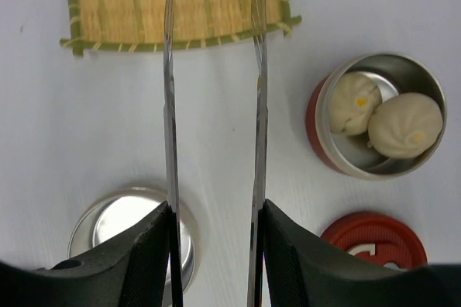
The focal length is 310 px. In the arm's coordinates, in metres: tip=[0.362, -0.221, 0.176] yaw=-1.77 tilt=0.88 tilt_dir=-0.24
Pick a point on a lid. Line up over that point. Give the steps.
Lid: at (372, 236)
Spot straight below the gripper: (208, 187)
Offset right in the image: about 0.169 m
Offset up in the image: about -0.053 m
Image right, in the arm's axes = (cos(yaw), sin(yaw)) = (cos(-1.77), sin(-1.77)) = (-0.198, -0.980)
Image up, in the arm's axes = (-sin(yaw), cos(yaw)) = (0.980, -0.198)
Move = offset right * image right + offset up * image up = 0.169 * (-0.198, -0.980) + (-0.053) * (0.980, -0.198) = (-0.085, -0.155) m
Goal = tip + move = (0.362, -0.221) + (-0.085, -0.155) = (0.277, -0.376) m
Length of the move = sqrt((-0.085)^2 + (-0.155)^2) = 0.177 m
Lined up to begin with (within 0.02 m)? 0.177 >= 0.02, so no
